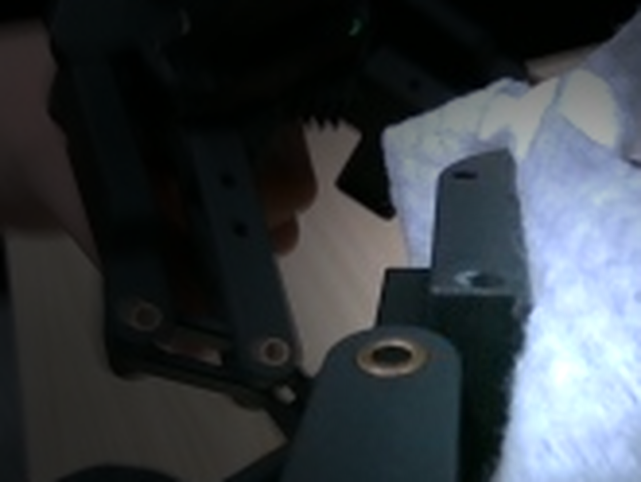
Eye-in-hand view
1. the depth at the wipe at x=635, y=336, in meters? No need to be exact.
~0.07 m
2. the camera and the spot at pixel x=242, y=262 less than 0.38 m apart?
yes
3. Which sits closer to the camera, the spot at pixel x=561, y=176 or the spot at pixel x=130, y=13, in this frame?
the spot at pixel x=561, y=176
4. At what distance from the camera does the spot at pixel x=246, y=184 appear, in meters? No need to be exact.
~0.17 m
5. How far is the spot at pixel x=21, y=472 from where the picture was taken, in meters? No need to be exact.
~1.31 m
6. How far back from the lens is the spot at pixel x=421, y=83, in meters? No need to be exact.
~0.19 m
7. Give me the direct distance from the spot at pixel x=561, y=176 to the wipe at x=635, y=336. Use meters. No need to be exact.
~0.02 m
